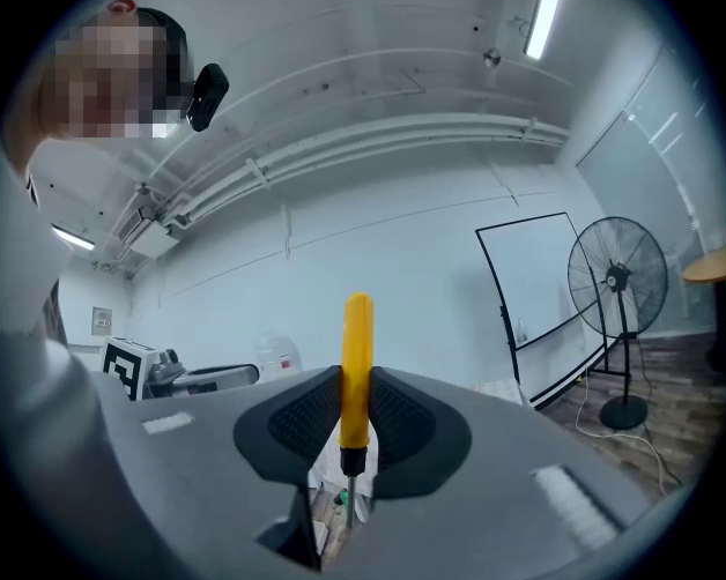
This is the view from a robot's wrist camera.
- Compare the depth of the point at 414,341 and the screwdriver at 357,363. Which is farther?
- The point at 414,341
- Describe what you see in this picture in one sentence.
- A gripper holds a yellow-handled screwdriver upright in a white-walled room with a whiteboard and a black standing fan, while a person with a blurred face leans in at the upper left.
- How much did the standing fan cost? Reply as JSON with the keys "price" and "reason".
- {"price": null, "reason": "The photo doesn't show what the fan cost."}
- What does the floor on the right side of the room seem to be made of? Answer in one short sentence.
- It seems to be made of wood or wood-look planks.
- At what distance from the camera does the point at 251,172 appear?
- 128 cm
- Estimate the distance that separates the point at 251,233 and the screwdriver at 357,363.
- 216 cm
